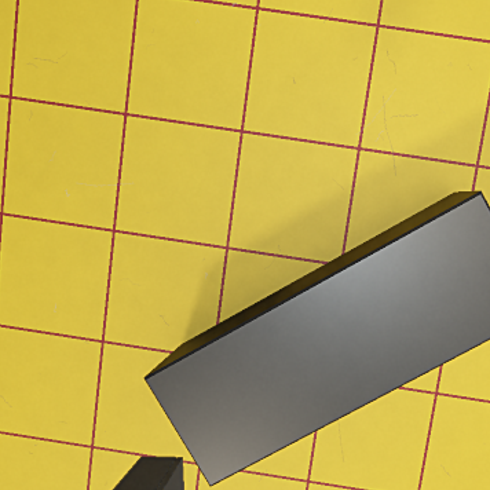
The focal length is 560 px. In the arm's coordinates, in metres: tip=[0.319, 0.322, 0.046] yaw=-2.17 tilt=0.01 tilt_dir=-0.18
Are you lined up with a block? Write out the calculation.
Block: pixel (344, 335)
Where the gripper would land: (345, 344)
Offset right in the image ≈ 0.000 m
Offset up in the image ≈ 0.004 m
Image right, in the arm's axes = (cos(yaw), sin(yaw)) = (cos(-2.17), sin(-2.17)) = (-0.564, -0.826)
Image up, in the arm's axes = (-sin(yaw), cos(yaw)) = (0.826, -0.564)
Move = offset right × image right + offset up × image up = 0.000 × (-0.564, -0.826) + 0.004 × (0.826, -0.564) = (0.003, -0.002) m
Target = tip + move = (0.319, 0.322) + (0.003, -0.002) = (0.322, 0.320) m
Distance to move = √(0.003² + (-0.002)²) = 0.004 m
Lined up (within 0.02 m)? 0.004 < 0.02, so yes
